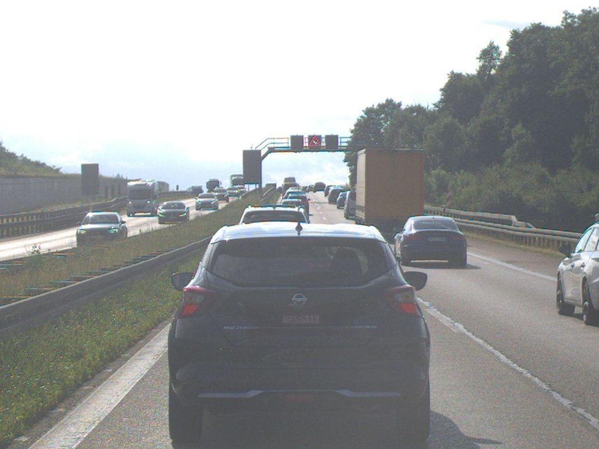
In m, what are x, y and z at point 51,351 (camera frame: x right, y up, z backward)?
(-2.01, -1.02, -15.83)

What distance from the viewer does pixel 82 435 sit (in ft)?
44.3

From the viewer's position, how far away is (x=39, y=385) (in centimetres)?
1534

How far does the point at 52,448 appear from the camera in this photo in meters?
12.8

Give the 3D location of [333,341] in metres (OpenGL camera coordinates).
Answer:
(0.22, -0.73, -12.24)

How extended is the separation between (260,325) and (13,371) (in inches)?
120

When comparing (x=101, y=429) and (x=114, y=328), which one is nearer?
(x=101, y=429)

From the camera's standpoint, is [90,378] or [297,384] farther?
[90,378]

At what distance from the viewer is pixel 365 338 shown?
12.3 meters

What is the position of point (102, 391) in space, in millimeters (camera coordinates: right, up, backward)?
(-1712, -1444, -16913)

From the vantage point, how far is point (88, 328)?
19.9m

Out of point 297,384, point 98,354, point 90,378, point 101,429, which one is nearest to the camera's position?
point 297,384

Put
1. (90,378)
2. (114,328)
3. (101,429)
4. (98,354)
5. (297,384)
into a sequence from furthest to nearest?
1. (114,328)
2. (98,354)
3. (90,378)
4. (101,429)
5. (297,384)

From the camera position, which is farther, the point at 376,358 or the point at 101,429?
the point at 101,429

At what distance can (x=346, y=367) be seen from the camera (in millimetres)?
12249

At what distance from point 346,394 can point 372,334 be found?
1.34 feet

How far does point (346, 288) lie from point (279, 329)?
0.49 m

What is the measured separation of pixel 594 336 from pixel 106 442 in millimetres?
12901

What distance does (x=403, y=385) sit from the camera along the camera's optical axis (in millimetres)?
12235

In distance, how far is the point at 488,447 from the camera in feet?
42.6

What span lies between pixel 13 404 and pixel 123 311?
10094 millimetres

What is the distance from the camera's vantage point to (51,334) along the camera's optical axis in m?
16.4

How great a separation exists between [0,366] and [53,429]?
150 cm
